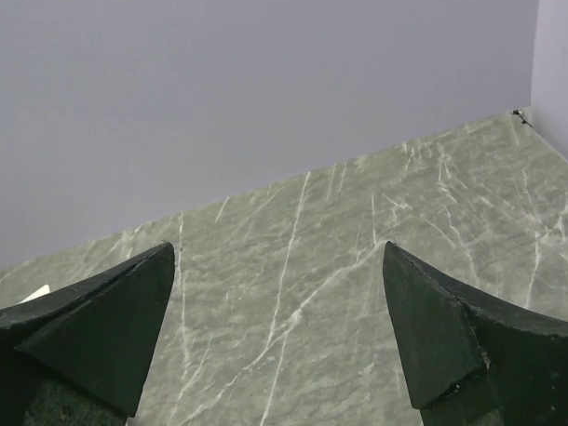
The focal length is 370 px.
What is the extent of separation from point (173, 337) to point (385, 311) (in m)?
0.267

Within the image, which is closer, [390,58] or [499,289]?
[499,289]

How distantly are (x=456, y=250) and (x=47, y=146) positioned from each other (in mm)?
613

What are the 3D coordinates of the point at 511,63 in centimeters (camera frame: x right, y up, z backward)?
(32.9, 21.6, -51.6)

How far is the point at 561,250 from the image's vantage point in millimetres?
372

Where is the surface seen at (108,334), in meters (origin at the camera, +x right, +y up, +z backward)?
(-0.047, -0.033, -0.099)

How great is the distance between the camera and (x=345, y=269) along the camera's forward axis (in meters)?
0.451

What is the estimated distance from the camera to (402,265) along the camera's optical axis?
12.1cm

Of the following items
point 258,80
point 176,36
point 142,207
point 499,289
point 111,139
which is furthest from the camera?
point 142,207

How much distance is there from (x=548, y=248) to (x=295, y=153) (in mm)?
370

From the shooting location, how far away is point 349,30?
18.85 inches

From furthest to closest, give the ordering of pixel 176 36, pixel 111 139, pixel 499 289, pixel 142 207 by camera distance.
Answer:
pixel 142 207 → pixel 111 139 → pixel 176 36 → pixel 499 289

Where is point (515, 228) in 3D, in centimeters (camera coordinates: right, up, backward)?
(26.4, -1.7, -41.0)

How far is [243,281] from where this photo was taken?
19.53 inches

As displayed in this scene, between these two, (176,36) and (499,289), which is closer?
(499,289)

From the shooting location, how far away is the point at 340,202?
1.778ft

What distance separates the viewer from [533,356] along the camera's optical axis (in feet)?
0.181

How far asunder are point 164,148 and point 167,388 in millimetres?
352

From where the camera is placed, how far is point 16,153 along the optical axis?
0.584 m

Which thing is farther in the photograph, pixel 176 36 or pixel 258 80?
pixel 258 80

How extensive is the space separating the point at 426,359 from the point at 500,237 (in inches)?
14.58

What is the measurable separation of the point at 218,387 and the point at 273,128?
1.211ft

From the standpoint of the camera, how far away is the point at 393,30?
1.578 ft
